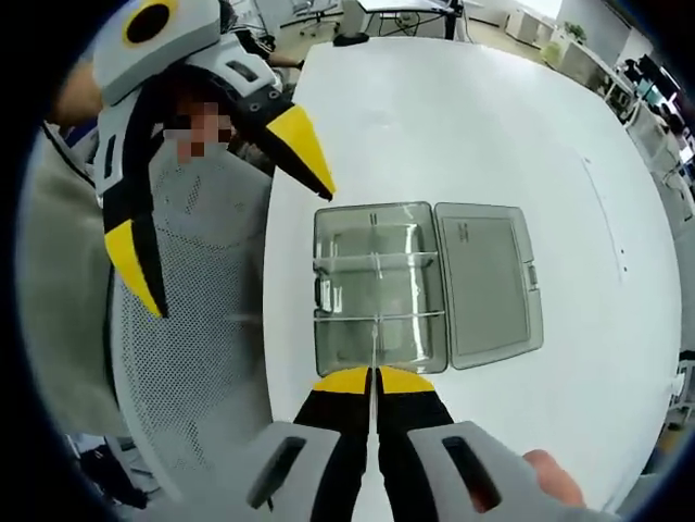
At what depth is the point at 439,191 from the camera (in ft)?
0.88

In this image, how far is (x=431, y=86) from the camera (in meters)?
0.33

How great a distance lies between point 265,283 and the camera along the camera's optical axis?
0.840 feet

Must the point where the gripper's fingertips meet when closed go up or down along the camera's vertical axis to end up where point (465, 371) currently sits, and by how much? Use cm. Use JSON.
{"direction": "down", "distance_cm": 6.2}

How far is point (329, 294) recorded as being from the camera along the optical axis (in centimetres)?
23.9

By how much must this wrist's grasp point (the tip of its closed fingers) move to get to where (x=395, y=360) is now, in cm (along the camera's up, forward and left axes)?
(-4.5, 9.4, -2.0)

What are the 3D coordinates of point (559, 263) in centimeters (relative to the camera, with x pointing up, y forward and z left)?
(0.1, 23.1, -26.7)

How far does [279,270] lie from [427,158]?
24.2 centimetres

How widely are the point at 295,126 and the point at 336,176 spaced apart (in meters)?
0.20

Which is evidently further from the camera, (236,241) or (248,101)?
(236,241)

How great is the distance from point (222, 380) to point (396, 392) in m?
0.25

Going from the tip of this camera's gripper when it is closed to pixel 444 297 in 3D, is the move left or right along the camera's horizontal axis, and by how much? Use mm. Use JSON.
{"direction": "right", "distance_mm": 61}

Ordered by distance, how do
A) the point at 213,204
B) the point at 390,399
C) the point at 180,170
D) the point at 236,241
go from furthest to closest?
the point at 236,241 → the point at 213,204 → the point at 180,170 → the point at 390,399

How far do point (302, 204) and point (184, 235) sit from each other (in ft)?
0.51

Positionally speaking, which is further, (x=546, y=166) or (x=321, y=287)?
(x=546, y=166)

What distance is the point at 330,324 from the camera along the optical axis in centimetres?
23.8

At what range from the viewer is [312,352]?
23.3 centimetres

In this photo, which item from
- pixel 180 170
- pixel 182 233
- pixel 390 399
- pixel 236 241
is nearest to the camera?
pixel 390 399

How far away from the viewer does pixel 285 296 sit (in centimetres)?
25.1

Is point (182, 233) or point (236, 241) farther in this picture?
point (236, 241)

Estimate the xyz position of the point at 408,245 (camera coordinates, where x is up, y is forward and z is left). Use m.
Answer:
(0.021, 0.251, -0.048)

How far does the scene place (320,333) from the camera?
199 mm

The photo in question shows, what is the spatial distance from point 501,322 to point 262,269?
298 mm

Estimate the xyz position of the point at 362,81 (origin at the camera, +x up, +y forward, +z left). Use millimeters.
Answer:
(359, 343, 7)

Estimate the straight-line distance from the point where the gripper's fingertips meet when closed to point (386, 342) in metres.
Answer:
0.10

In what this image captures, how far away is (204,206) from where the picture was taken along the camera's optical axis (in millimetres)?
221

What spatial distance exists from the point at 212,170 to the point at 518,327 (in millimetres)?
398
